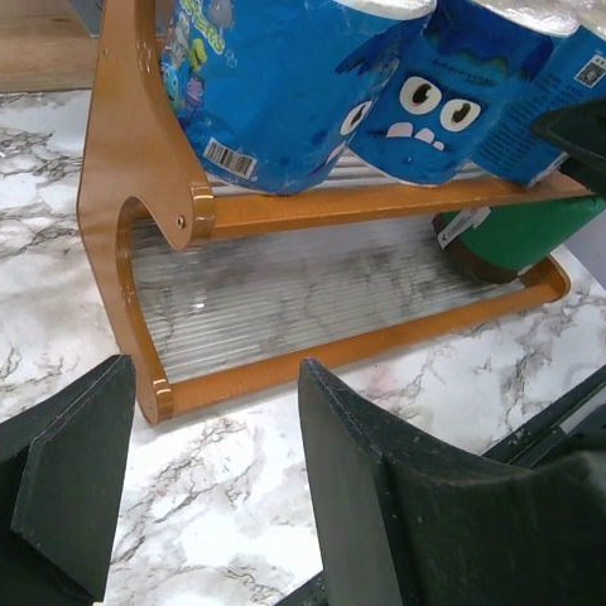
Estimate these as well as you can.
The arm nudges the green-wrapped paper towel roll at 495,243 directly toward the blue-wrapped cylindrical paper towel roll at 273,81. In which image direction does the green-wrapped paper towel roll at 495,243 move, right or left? left
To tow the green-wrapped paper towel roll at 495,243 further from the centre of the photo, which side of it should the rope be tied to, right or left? right
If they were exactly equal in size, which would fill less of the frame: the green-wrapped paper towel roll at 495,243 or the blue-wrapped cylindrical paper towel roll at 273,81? the green-wrapped paper towel roll
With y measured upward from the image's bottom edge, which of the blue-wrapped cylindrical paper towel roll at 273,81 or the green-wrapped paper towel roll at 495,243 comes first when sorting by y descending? the blue-wrapped cylindrical paper towel roll
